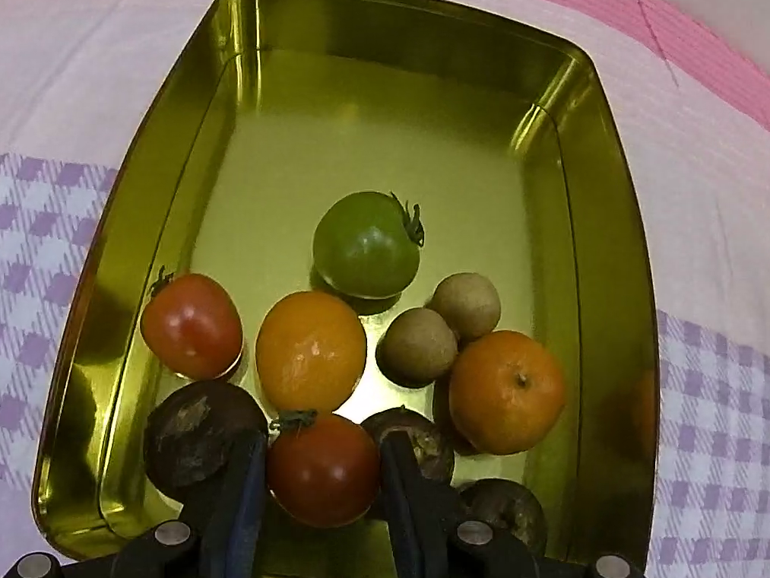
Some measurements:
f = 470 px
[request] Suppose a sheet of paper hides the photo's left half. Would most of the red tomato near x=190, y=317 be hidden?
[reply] yes
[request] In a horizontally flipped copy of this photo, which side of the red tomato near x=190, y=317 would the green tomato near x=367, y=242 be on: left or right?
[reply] left
